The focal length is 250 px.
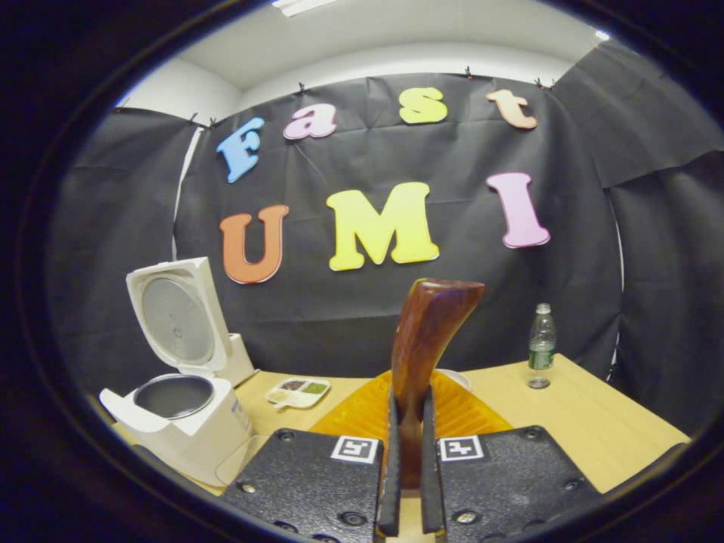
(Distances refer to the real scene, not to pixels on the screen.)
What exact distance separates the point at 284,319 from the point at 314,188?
513 mm

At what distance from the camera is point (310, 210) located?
2.612 ft

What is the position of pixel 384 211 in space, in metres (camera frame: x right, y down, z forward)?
(0.066, -0.217, 0.753)

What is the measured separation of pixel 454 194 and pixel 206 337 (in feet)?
2.598

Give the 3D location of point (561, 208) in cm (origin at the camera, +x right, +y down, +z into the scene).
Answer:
(67.6, -26.2, 60.1)

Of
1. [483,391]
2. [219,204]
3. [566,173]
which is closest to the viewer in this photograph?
[483,391]

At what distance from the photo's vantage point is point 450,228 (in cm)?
70.9

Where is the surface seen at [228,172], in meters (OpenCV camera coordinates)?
(-0.603, -0.479, 0.849)

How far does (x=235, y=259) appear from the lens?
2.687ft

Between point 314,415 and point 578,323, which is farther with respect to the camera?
point 578,323

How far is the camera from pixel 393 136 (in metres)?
0.750

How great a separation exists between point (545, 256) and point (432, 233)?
0.396 meters

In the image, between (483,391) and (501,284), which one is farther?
(501,284)

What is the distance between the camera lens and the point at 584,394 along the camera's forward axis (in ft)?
0.890

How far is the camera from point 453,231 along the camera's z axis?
0.705 meters

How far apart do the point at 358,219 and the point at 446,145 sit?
0.440 m

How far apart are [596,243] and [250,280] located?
4.186 ft

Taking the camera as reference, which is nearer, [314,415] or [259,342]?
[314,415]

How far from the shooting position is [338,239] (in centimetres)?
77.5

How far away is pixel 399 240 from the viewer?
29.10 inches

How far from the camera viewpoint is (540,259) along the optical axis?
0.628 meters

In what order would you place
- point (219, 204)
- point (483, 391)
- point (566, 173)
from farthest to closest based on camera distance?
point (219, 204) → point (566, 173) → point (483, 391)

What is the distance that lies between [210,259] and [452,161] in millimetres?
985
